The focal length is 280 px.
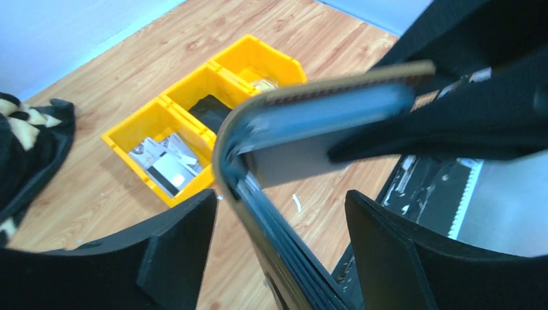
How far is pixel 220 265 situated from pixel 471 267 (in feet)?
1.433

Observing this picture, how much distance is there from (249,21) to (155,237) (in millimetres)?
773

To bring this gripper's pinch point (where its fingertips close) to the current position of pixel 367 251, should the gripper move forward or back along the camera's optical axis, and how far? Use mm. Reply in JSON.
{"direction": "back", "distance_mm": 49}

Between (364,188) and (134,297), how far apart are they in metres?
0.485

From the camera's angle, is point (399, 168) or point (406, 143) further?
point (399, 168)

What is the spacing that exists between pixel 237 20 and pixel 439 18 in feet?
2.478

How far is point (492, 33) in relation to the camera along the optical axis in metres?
0.086

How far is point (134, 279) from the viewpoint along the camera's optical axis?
0.211 ft

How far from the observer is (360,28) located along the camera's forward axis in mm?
749

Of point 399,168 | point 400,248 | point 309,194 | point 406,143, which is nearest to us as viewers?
point 400,248

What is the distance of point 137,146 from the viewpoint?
51.9cm

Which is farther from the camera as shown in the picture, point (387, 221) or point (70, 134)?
point (70, 134)

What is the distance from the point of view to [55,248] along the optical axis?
0.438m

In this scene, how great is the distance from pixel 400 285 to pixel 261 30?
2.473ft

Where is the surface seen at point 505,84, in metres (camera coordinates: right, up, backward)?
(0.058, 0.019, -0.070)

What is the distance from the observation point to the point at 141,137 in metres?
0.521

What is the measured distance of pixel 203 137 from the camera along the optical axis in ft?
1.506

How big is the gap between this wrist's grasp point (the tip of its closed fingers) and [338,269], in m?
0.343

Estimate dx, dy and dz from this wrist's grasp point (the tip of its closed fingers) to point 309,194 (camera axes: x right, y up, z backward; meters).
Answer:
(0.056, -0.047, -0.351)

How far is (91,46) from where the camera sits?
653 mm

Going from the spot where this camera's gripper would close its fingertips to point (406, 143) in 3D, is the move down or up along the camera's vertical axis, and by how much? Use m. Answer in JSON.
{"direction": "up", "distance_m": 0.023}

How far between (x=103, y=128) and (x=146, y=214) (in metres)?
0.218

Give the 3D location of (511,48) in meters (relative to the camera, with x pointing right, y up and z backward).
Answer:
(0.081, 0.038, -0.096)

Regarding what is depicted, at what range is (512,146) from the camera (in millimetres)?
98

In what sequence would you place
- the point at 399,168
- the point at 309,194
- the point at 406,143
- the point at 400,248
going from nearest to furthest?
the point at 400,248, the point at 406,143, the point at 309,194, the point at 399,168

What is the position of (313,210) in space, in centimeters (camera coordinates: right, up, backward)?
(6.0, -9.2, -48.6)
